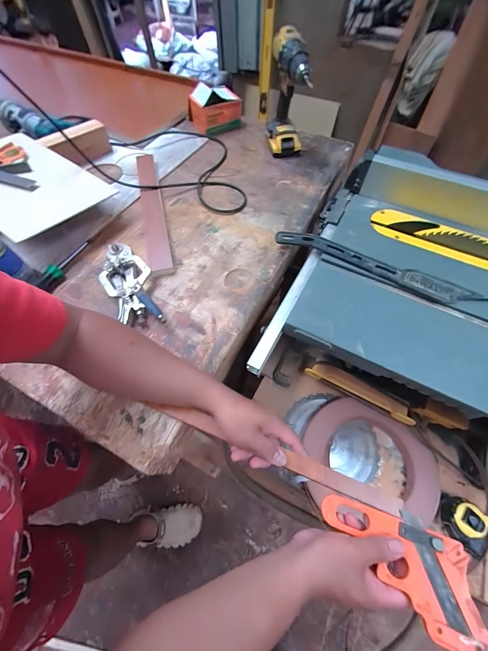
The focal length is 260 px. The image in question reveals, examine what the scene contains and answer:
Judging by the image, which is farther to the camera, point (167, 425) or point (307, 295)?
point (307, 295)

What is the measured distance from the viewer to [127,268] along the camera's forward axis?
0.521 meters

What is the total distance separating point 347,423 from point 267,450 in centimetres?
40.0

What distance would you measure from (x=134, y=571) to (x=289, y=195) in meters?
1.355

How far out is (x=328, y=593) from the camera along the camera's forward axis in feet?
0.879

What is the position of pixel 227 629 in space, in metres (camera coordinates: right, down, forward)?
(-0.016, 0.292, 0.249)

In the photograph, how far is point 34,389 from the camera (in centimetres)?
41.6

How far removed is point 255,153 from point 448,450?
3.068 ft

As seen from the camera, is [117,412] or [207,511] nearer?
[117,412]

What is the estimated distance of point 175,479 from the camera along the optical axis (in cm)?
108.2

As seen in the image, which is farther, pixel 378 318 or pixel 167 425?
pixel 378 318

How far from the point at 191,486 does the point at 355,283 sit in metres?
1.031

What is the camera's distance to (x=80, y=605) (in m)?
0.895

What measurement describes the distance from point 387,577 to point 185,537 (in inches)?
35.61

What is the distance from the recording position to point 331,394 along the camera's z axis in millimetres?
709

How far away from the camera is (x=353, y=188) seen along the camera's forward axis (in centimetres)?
62.3

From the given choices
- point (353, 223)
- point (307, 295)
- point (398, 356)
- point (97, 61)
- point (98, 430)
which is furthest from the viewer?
point (97, 61)

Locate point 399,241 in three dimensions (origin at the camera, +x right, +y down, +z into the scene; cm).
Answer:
(32.9, -17.7, 55.0)

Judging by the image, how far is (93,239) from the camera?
0.578 m

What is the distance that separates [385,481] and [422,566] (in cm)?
37.3

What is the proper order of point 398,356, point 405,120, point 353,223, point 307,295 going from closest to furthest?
1. point 398,356
2. point 307,295
3. point 353,223
4. point 405,120

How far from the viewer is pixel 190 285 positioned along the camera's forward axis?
0.523 metres

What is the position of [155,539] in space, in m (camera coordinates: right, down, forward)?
(-0.309, 0.749, 0.908)
